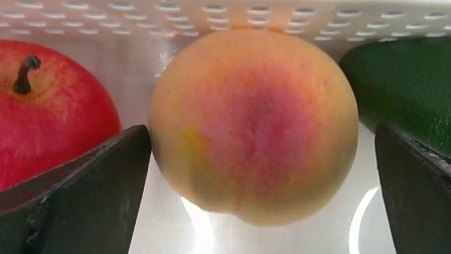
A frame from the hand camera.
[request] Say the depth of the peach-pink fruit at (255,127). (in centimeters)
[reply] 12.8 centimetres
[request] Is the width of the peach-pink fruit at (255,127) above 10 centimetres?
[reply] no
